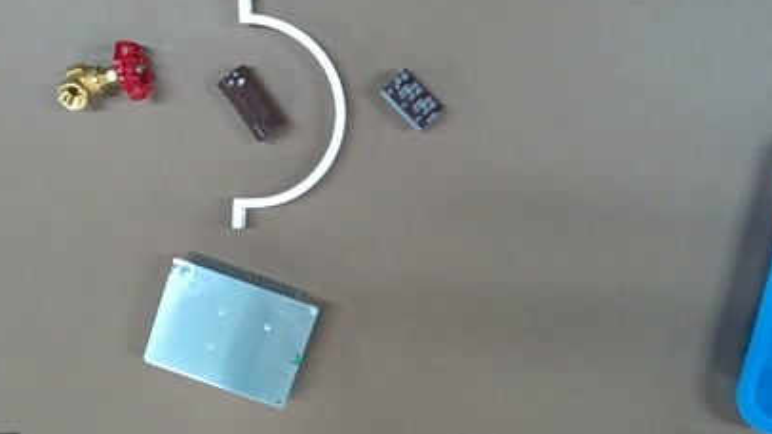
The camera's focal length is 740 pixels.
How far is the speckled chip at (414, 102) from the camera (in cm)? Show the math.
True size ~ 4.9 cm
Endpoints: (391, 79), (433, 121)
Size in pixels = sqrt((433 - 391)**2 + (121 - 79)**2) = 59 px
Distance = focal length * true size / size in pixels = 740 * 4.9 / 59 = 61.5 cm
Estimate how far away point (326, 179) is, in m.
0.64
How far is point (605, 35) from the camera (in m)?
0.61
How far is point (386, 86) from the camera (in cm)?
60.8
